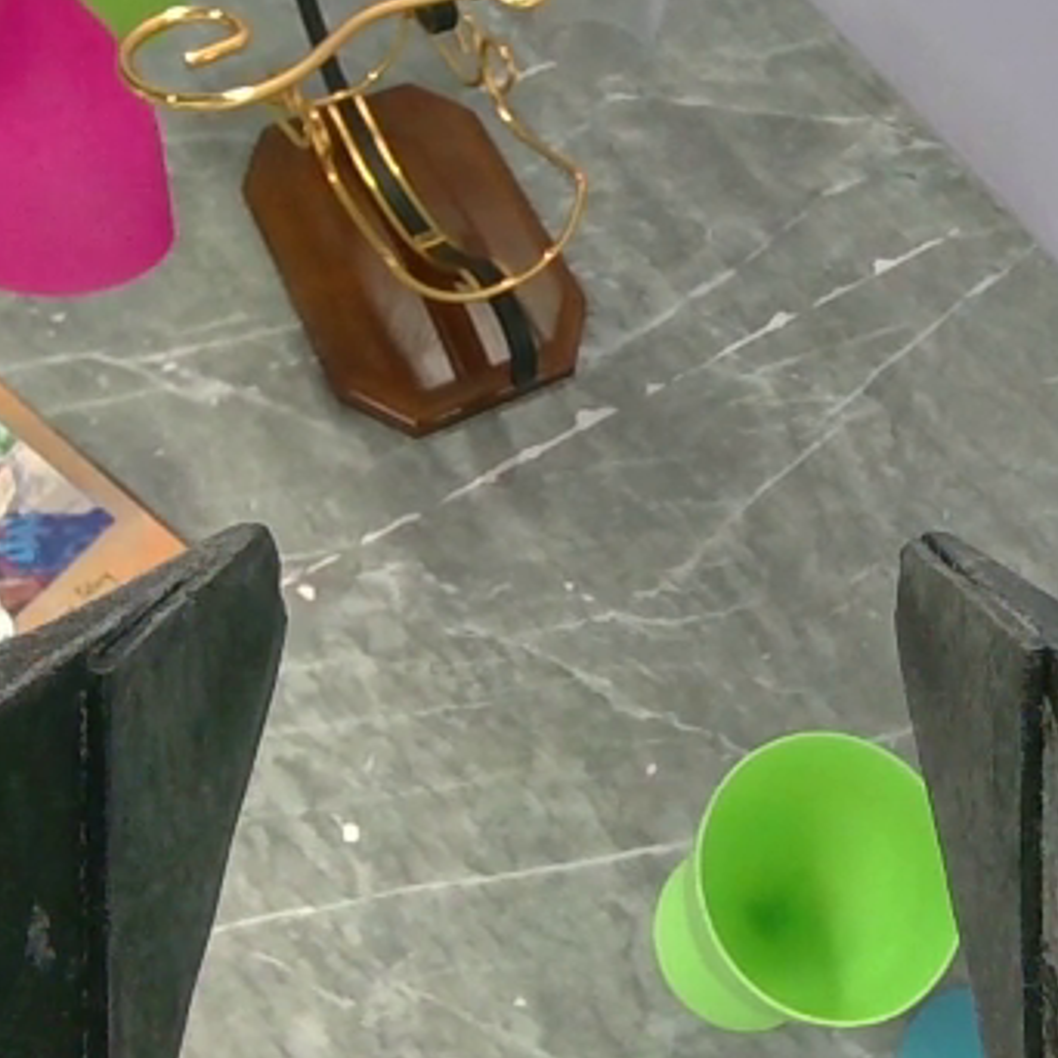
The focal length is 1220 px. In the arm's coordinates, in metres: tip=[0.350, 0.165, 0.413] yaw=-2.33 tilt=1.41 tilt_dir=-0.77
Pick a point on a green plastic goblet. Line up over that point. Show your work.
Green plastic goblet: pixel (818, 886)
Where the gripper would land: (545, 937)
Error right in the picture ≈ 0.097 m
Error up in the picture ≈ 0.011 m
Picture right, in the arm's axes = (cos(yaw), sin(yaw)) = (cos(-2.33), sin(-2.33)) = (-0.688, -0.725)
Picture up, in the arm's axes = (-sin(yaw), cos(yaw)) = (0.725, -0.688)
Move = error right × picture right + error up × picture up = 0.097 × (-0.688, -0.725) + 0.011 × (0.725, -0.688) = (-0.059, -0.078) m
New position = tip + move = (0.350, 0.165) + (-0.059, -0.078) = (0.291, 0.087) m
Distance to move = √((-0.059)² + (-0.078)²) = 0.098 m
Lined up before the move (within 0.02 m)? 0.098 ≥ 0.02, so no
